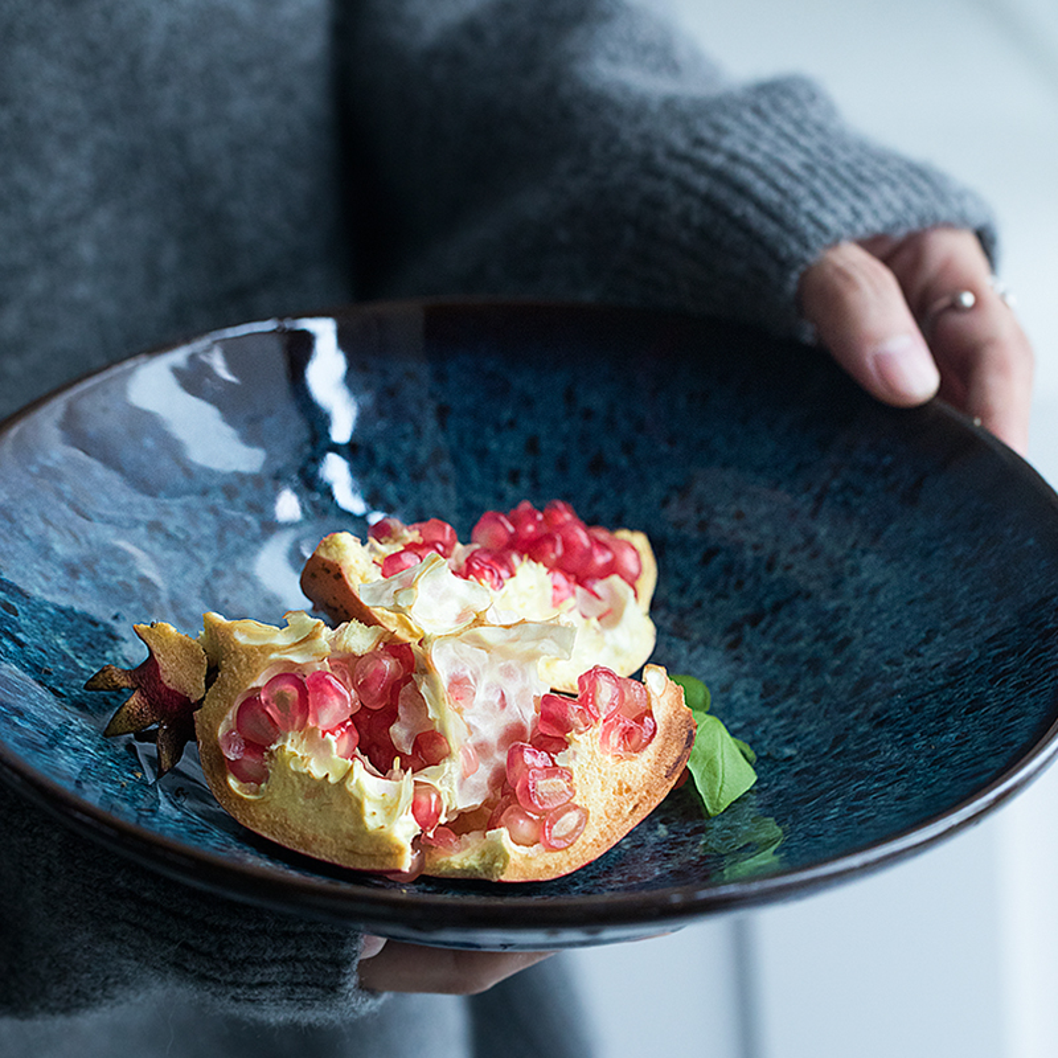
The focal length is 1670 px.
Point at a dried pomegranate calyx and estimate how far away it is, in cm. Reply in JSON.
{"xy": [159, 692], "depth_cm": 29.2}
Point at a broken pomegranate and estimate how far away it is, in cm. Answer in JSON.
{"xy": [434, 698], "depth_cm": 27.9}
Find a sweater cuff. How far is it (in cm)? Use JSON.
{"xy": [779, 201], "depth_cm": 39.2}
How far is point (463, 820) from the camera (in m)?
0.28
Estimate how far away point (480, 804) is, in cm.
28.0
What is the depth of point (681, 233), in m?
0.41
